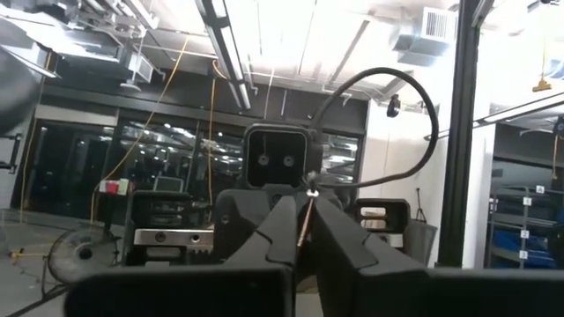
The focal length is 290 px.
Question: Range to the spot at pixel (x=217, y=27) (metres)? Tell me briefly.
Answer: 2.10 m from the camera.

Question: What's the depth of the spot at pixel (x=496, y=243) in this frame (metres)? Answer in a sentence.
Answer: I'd estimate 3.97 m.

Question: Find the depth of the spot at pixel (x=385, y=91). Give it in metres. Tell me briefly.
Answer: Looks like 4.55 m.

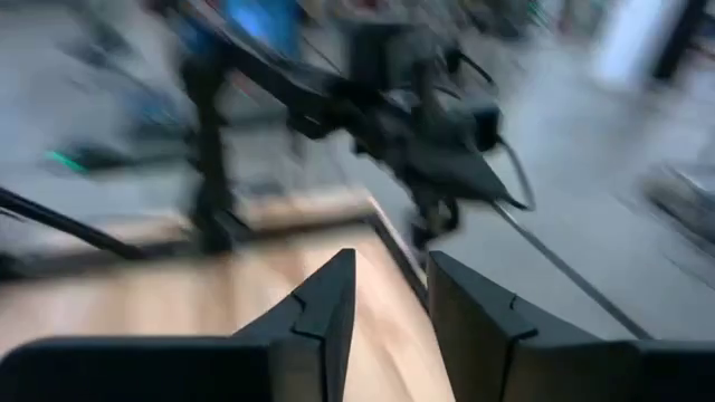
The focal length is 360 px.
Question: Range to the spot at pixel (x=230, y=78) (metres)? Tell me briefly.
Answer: 0.55 m from the camera.

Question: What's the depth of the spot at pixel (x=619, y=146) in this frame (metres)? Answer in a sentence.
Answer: I'd estimate 3.70 m.

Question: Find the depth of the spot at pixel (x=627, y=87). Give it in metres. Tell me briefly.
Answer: Looks like 5.35 m.

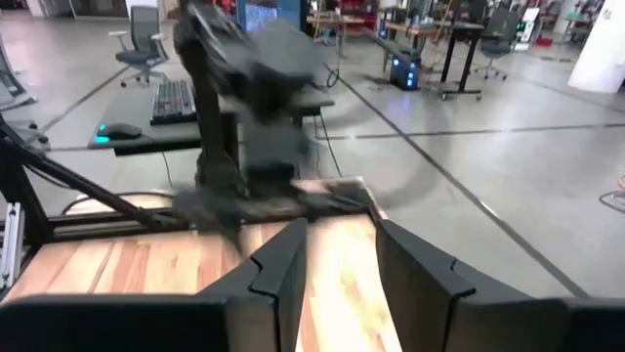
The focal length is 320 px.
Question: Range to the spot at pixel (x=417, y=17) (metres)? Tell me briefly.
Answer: 5.21 m from the camera.

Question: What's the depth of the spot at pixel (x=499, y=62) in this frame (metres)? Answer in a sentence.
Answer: I'd estimate 6.25 m.

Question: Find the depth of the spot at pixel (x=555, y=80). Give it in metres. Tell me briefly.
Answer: Looks like 5.43 m.

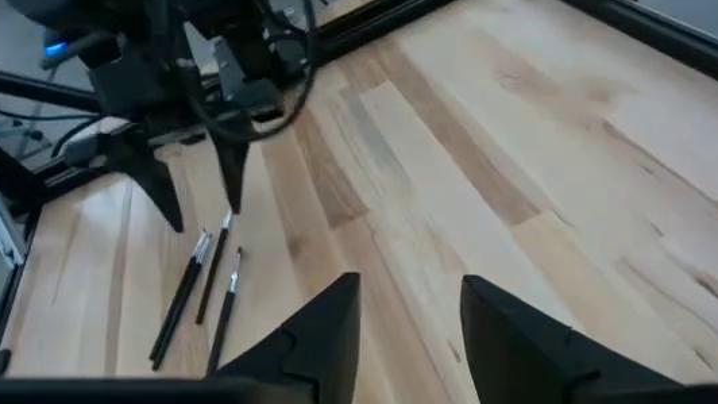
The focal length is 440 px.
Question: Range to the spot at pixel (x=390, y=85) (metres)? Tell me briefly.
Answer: 0.53 m from the camera.

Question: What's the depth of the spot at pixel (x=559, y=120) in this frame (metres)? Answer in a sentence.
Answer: I'd estimate 0.40 m.

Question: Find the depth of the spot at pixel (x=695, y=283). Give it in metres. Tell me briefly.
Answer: Looks like 0.27 m.

